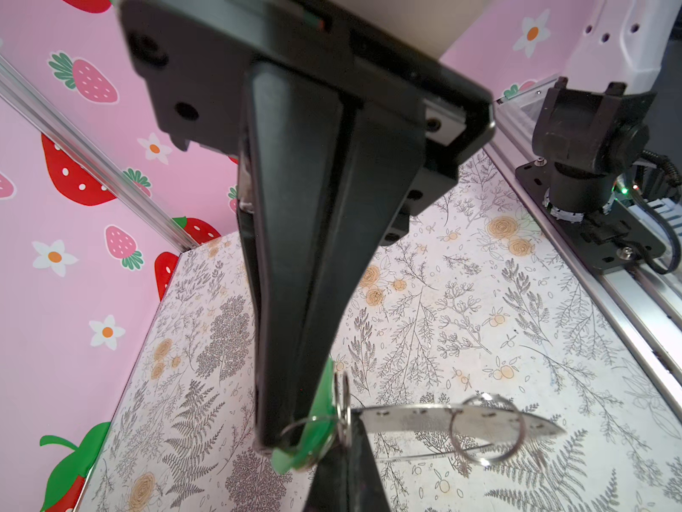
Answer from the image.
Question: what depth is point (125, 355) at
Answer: About 56.2 cm from the camera.

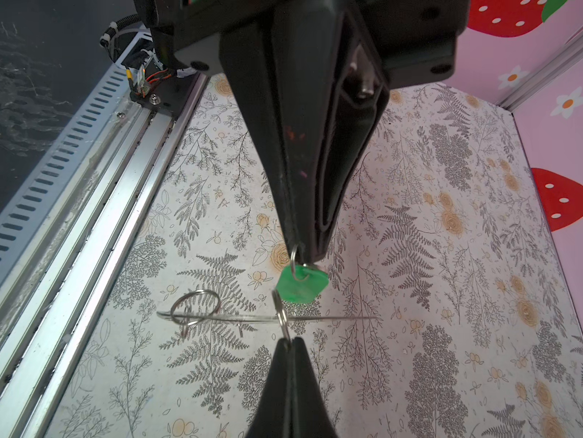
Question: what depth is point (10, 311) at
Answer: About 23.8 cm from the camera.

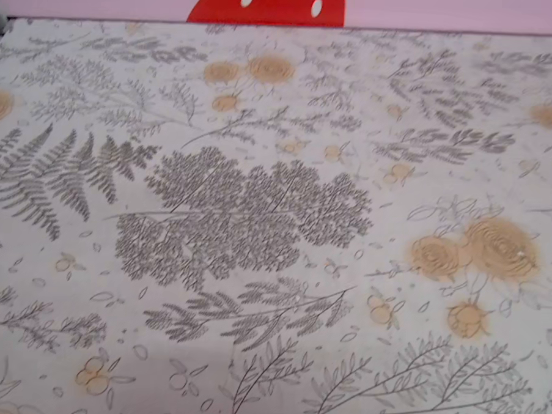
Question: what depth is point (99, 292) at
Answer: About 21.5 cm from the camera.

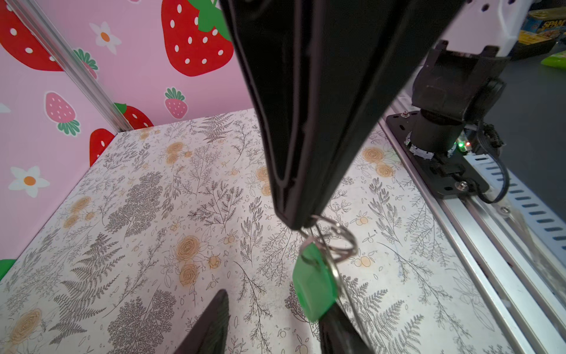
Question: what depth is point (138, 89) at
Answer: About 57.7 cm from the camera.

